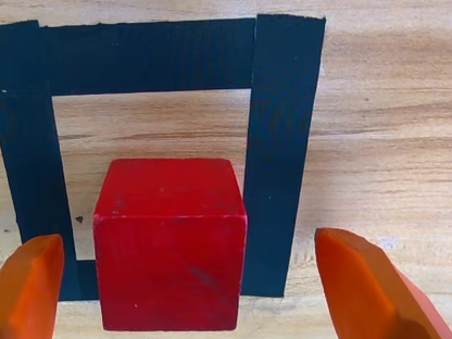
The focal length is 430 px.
**Question:** Poking the black tape square so it moves away from the image's vertical centre line: right or left side?
**Answer:** Right.

**Question:** Which side of the image, right or left, is farther from the black tape square?
**Answer:** Right.

